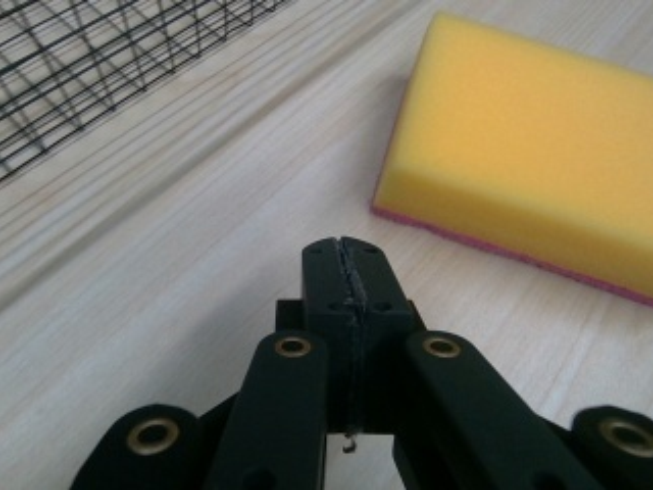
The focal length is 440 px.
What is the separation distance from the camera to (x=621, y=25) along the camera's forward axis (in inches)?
8.46

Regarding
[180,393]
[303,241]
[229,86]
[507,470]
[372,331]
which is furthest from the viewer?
[229,86]

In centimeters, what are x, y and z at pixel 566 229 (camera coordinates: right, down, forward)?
(7.0, -0.4, 13.3)

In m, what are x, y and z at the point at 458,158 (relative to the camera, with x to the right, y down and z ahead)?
(0.038, -0.026, 0.133)

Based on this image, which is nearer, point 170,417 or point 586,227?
point 170,417

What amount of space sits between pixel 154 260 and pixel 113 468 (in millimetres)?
94

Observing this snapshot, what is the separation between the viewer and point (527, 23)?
0.680 feet

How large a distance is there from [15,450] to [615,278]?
0.182 m

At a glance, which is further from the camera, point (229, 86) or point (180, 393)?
point (229, 86)

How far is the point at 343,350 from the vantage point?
0.256 feet

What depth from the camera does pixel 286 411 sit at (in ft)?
0.185

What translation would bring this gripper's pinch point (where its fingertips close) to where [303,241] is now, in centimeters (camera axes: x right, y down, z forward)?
(-1.1, -0.9, 3.2)

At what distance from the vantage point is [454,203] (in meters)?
0.137

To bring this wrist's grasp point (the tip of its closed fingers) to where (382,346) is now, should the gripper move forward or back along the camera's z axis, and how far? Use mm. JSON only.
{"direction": "back", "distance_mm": 36}

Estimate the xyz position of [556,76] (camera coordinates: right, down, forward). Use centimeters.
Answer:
(7.6, -5.6, 15.1)

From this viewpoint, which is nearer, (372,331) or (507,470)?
(507,470)

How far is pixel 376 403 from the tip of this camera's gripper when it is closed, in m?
0.041

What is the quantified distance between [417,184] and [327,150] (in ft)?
0.138

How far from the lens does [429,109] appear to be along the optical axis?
139 mm

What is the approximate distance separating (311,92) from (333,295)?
0.370 feet

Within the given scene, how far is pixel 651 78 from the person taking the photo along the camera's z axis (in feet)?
0.514

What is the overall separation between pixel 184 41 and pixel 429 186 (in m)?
0.116

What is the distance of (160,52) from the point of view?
17.1 cm

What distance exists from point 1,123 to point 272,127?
0.312ft

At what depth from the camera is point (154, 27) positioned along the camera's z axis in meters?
0.175

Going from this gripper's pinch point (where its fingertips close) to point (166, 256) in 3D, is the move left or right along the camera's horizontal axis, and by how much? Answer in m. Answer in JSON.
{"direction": "left", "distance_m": 0.054}

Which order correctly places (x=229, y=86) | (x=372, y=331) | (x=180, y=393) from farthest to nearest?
(x=229, y=86), (x=180, y=393), (x=372, y=331)
